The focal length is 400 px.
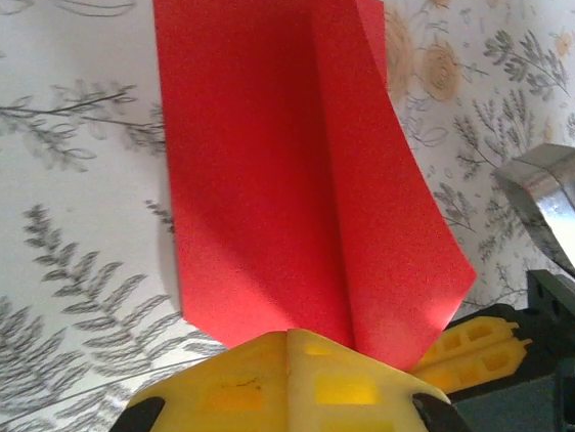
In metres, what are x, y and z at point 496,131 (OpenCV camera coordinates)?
(0.117, -0.047, 0.223)

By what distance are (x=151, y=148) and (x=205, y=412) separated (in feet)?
0.251

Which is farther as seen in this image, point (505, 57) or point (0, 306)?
point (505, 57)

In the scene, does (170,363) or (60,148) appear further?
(170,363)

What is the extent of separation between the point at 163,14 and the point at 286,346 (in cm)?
9.7

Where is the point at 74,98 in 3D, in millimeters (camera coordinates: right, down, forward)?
(-56, -31, 101)

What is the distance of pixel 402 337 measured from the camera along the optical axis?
144mm

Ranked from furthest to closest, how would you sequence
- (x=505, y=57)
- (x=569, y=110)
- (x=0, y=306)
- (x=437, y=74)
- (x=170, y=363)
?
(x=569, y=110)
(x=505, y=57)
(x=437, y=74)
(x=170, y=363)
(x=0, y=306)

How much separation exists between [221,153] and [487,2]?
18.0 cm

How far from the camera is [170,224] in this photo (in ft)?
0.389

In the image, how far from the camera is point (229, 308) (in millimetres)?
131

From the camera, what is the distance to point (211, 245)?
12.6cm

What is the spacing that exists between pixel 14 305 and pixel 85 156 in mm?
41

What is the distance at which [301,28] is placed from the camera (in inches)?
5.53

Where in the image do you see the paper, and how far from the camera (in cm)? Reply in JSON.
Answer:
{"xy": [257, 165], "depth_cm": 13.4}

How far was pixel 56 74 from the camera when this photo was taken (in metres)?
0.099

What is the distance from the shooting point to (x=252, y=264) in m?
0.135

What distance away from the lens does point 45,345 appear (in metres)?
0.101
